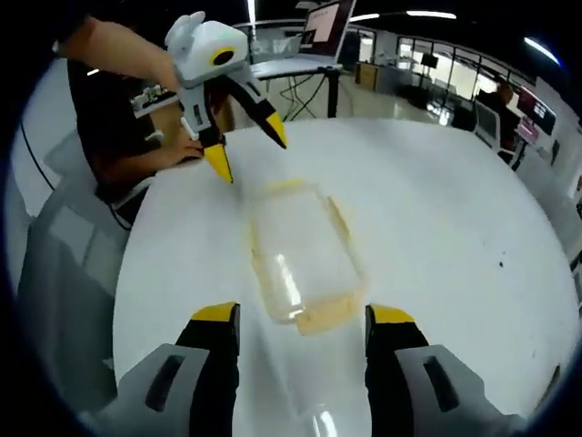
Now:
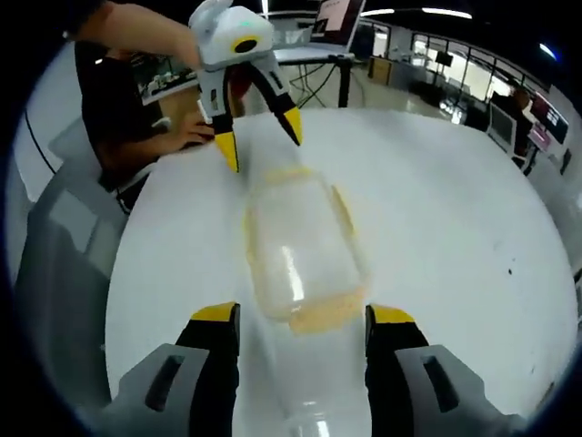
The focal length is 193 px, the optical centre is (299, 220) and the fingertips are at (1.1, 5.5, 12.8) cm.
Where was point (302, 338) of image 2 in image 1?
[306, 338]
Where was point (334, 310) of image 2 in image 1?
[336, 311]
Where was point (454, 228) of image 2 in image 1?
[444, 229]
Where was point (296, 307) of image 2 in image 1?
[300, 308]
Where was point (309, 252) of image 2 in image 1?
[308, 257]
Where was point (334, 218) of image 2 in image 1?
[330, 225]
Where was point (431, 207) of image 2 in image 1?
[421, 210]
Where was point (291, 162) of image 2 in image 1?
[286, 173]
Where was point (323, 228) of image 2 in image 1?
[320, 235]
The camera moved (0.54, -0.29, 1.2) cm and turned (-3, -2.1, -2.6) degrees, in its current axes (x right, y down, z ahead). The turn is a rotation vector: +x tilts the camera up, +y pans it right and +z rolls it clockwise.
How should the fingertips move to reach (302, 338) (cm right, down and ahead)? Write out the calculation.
Match in image 1: (306, 338)
Lens distortion: large, but it has little effect on this depth
Corrected for the turn = (306, 338) rotated by (3, 2.1, 2.6) degrees = (308, 325)
Disparity in y = 325 - 338 = -13 px
Pixels from centre = 325 - 220 = 105 px
Depth = (focal length * move down - pixels from centre * move ahead) / disparity = (193 * (-0.29) - 105 * 1.2) / (-13) = (-55.97 - 126) / (-13) = -181.97 / (-13) = 14.0 cm
Right of the camera ≈ 0.3 cm
Down from the camera ≈ 9.8 cm
From the fingertips = (right, down, depth) - fingertips = (0.3, 9.8, 14.0) - (1.1, 5.5, 12.8) = (-0.8, 4.3, 1.2) cm
Would closing now pinch that exact spot? no
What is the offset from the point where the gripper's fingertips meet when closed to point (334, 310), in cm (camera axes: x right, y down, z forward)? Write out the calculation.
Match in image 1: (336, 311)
Lens distortion: small
Corrected for the turn = (336, 311) rotated by (3, 2.1, 2.6) degrees = (339, 301)
Disparity in y = 301 - 310 = -9 px, too small to triangulate
Depth ≈ 15.6 cm
Right of the camera ≈ 3.1 cm
Down from the camera ≈ 8.0 cm
From the fingertips = (right, down, depth) - fingertips = (3.1, 8.0, 15.6) - (1.1, 5.5, 12.8) = (2.0, 2.5, 2.8) cm
Would closing now pinch that exact spot? no
